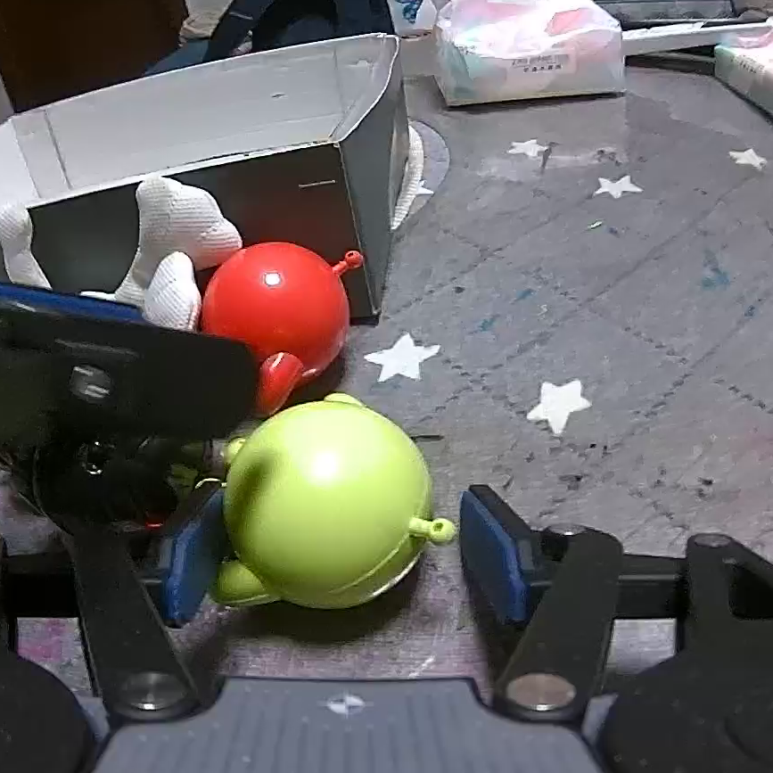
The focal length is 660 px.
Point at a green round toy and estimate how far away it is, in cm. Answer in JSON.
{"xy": [328, 501], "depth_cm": 12.3}
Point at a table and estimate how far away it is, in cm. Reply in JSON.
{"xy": [745, 344], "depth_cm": 20.2}
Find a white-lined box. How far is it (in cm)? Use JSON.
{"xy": [255, 121], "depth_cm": 40.4}
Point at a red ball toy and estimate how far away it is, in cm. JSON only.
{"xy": [277, 305], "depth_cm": 20.5}
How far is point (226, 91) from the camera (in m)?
0.40
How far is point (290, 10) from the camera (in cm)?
132.0
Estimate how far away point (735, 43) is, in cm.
37.7
